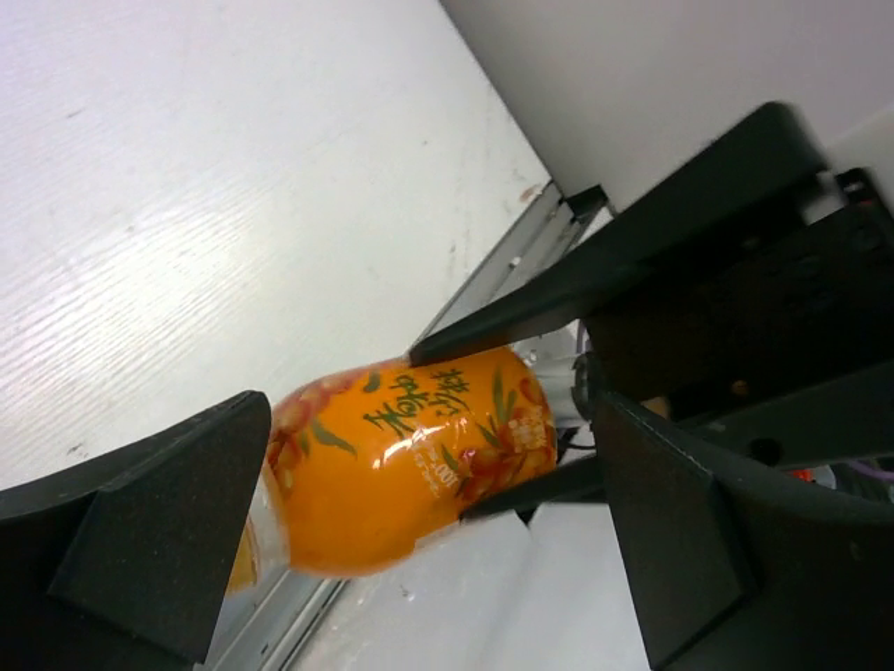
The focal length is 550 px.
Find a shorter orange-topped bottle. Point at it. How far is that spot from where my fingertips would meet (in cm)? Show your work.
Where the fingertips would meet: at (429, 403), depth ~ 14.9 cm
Shorter orange-topped bottle: at (383, 448), depth ~ 14.2 cm
Ahead = object depth - fingertip depth = 14.2 - 14.9 = -0.7 cm
Right of the fingertips ~ -1.2 cm
Down from the fingertips ~ 1.1 cm
Total distance = sqrt(ahead**2 + right**2 + down**2) = sqrt((-0.7)**2 + (-1.2)**2 + 1.1**2) = 1.8 cm
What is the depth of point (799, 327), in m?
0.149
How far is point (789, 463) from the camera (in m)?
0.134
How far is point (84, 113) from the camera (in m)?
0.340
